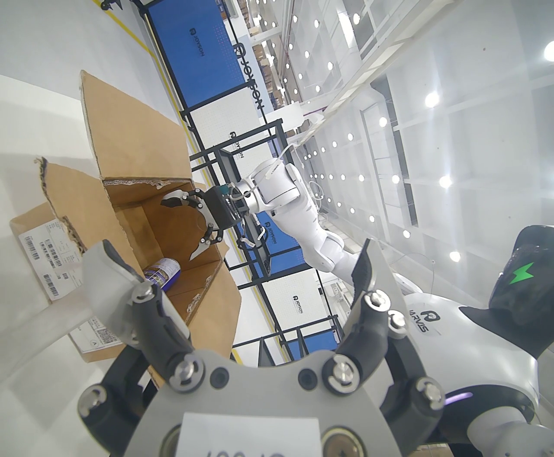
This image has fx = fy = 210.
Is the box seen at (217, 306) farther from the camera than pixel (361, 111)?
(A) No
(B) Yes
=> A
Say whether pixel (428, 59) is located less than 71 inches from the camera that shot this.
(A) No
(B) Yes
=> A
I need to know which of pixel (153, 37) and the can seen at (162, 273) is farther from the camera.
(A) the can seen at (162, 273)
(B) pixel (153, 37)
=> B
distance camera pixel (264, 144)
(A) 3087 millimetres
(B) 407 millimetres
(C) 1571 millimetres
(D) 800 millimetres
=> A
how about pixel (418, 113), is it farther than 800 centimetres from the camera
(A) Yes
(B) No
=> B
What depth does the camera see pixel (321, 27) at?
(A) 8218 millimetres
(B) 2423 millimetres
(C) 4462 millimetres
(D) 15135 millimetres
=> C
